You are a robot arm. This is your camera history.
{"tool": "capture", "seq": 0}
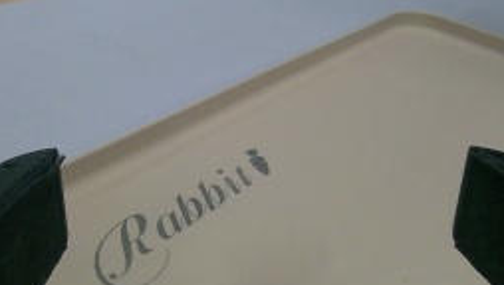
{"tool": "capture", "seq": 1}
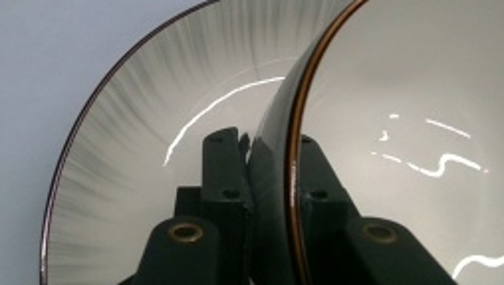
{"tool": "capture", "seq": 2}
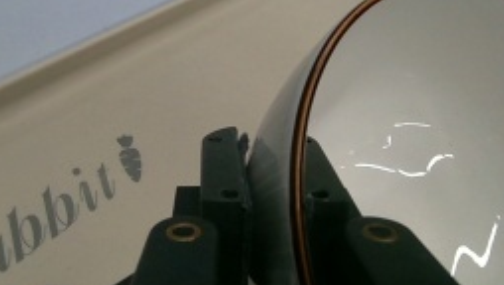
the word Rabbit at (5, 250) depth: 139 millimeters
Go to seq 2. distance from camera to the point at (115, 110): 176 millimeters
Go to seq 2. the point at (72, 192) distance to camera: 156 millimeters
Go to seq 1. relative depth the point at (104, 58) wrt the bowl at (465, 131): 31 millimeters
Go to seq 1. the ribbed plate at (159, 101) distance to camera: 142 millimeters
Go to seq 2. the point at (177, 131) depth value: 183 millimeters
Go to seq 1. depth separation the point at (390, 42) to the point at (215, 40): 45 millimeters
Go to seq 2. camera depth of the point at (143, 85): 186 millimeters
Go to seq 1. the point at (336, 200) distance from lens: 76 millimeters
